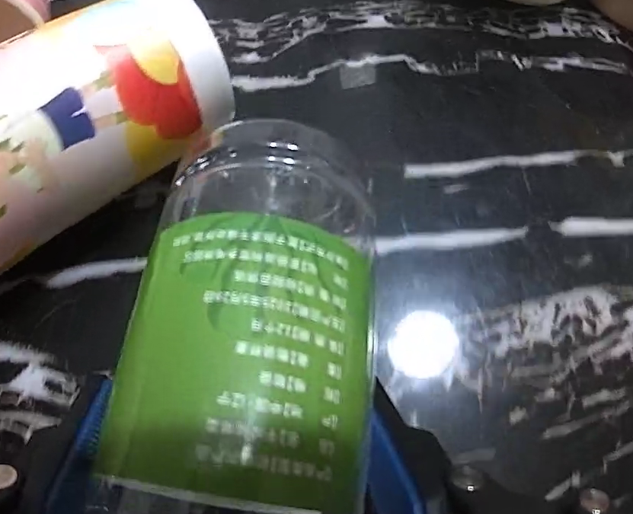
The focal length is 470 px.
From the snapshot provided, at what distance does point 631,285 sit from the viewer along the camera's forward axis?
6.38 inches

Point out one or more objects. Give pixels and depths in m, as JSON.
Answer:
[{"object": "green label", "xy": [250, 344], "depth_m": 0.081}]

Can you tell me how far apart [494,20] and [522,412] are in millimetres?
192

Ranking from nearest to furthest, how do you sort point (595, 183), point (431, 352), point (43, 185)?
1. point (43, 185)
2. point (431, 352)
3. point (595, 183)

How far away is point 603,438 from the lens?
14.0 cm

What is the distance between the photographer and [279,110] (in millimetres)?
187

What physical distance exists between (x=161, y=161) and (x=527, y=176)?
143 millimetres

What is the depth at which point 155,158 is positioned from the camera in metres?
0.14

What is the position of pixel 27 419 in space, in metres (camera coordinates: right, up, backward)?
(-0.100, -0.059, -0.136)

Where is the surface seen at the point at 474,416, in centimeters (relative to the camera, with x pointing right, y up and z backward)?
(5.4, -5.2, -14.3)

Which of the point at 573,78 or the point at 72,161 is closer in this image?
the point at 72,161

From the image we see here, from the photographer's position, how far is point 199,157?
10.7cm

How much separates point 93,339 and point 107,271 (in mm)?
26

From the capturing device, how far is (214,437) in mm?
74

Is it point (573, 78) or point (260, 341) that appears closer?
point (260, 341)

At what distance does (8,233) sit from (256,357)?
93 millimetres

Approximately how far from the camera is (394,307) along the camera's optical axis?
15.7 centimetres

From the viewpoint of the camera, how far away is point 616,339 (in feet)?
0.50
